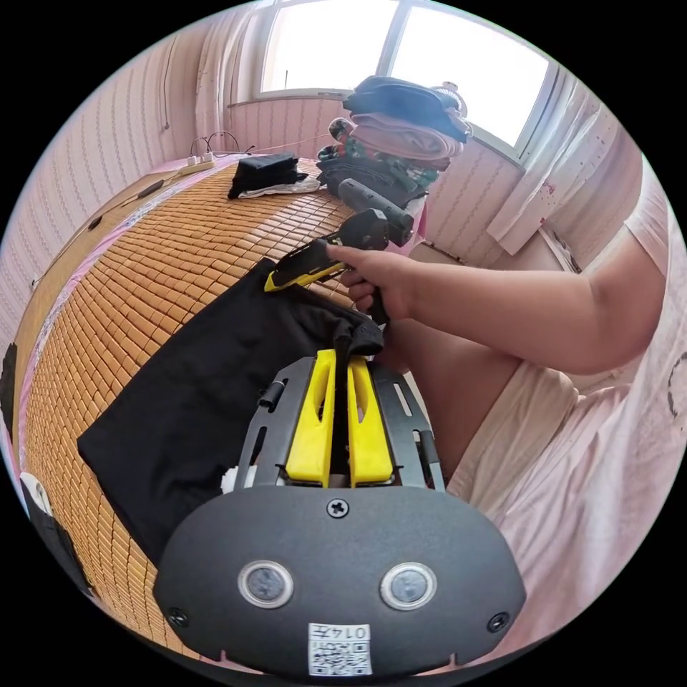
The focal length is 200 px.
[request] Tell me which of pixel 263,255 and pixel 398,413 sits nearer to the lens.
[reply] pixel 398,413
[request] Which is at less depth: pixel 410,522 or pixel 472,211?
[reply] pixel 410,522
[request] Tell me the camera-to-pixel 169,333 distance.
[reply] 10.5 inches
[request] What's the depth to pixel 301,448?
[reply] 2.6 inches
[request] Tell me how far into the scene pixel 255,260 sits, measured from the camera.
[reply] 14.1 inches
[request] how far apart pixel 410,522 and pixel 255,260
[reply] 17.3 inches
